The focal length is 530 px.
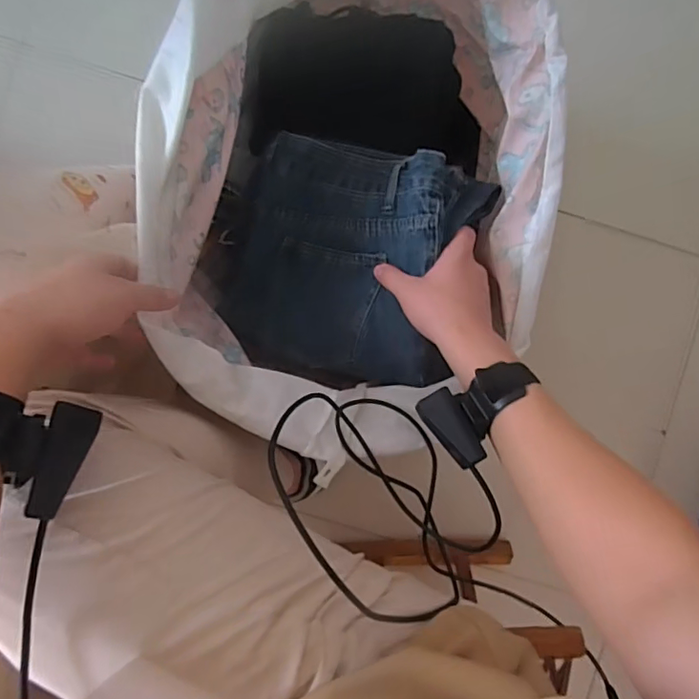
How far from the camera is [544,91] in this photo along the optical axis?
1.776ft

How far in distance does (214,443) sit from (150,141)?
27.9 centimetres

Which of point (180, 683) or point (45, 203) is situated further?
point (45, 203)

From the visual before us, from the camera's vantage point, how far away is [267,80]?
0.674m

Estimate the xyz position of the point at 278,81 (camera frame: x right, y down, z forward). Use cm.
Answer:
(-9.0, -33.9, 67.7)

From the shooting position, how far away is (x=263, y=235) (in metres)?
0.626

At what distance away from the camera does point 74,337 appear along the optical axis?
35.1 cm

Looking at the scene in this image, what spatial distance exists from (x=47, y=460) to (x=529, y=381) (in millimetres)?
353

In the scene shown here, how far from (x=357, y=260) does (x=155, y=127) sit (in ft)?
0.774

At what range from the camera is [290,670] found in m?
0.370

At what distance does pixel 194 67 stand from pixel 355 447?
0.380m

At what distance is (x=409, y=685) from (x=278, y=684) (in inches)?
3.51

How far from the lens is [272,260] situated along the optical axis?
62.9 cm

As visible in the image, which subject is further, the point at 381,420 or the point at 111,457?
the point at 381,420

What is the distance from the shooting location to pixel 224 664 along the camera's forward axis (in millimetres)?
354

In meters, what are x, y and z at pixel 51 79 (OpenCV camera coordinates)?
(-0.503, -0.454, 0.900)

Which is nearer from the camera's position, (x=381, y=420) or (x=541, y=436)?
(x=541, y=436)

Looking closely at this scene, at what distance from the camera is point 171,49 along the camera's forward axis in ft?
1.528

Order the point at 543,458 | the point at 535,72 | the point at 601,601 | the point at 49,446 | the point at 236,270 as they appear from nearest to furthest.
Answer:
the point at 49,446 → the point at 601,601 → the point at 543,458 → the point at 535,72 → the point at 236,270

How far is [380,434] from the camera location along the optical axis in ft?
1.814

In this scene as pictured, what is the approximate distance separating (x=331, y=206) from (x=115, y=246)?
0.236 m

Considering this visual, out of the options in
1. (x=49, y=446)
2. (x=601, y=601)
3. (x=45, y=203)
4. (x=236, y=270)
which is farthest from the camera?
(x=236, y=270)

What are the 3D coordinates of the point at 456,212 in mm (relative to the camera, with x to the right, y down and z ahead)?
(111, -141, 551)
